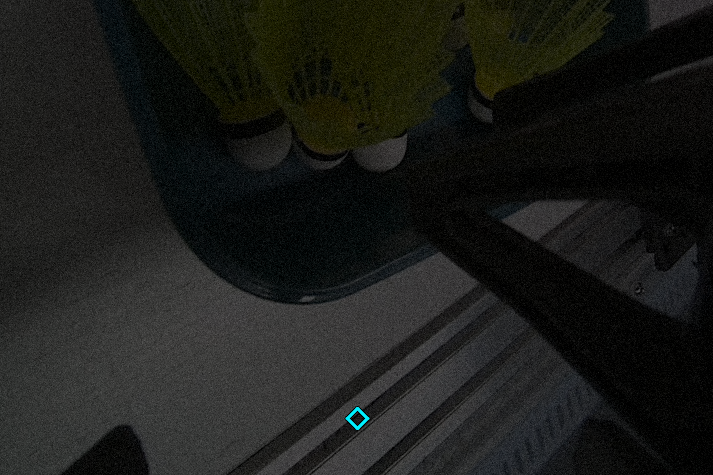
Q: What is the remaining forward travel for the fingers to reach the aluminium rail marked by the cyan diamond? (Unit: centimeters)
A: 9.4
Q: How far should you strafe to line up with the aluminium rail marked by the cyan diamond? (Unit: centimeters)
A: 0.5 to the left
